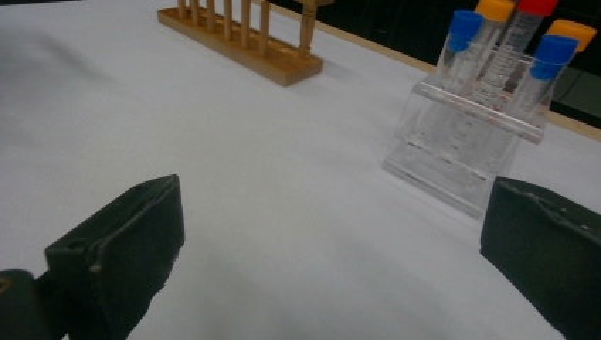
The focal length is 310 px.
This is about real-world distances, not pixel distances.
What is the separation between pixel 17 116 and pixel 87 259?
0.267 m

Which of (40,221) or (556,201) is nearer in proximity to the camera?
(556,201)

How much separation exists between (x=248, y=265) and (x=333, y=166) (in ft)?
0.351

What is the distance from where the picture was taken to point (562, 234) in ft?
0.214

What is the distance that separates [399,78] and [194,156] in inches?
11.02

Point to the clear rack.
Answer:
(459, 152)

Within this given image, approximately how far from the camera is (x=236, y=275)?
6.44 inches

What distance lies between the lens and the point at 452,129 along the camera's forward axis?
206 millimetres

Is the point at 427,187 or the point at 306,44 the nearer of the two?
the point at 427,187

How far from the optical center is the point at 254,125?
27.0cm

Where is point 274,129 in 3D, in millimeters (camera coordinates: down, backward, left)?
(-35, -270, 22)

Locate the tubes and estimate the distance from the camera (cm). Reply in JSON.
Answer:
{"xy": [542, 70], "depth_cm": 16.7}

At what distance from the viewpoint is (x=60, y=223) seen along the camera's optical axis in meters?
0.173

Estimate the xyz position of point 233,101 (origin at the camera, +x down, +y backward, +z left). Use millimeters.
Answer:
(-66, -297, 64)

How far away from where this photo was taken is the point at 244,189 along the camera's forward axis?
21.2cm

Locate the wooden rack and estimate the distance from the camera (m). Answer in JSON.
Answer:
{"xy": [244, 46], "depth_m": 0.354}

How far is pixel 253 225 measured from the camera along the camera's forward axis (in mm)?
189

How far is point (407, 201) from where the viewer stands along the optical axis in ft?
0.731

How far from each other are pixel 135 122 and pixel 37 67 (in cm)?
14.3

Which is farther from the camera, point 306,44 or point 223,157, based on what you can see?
point 306,44
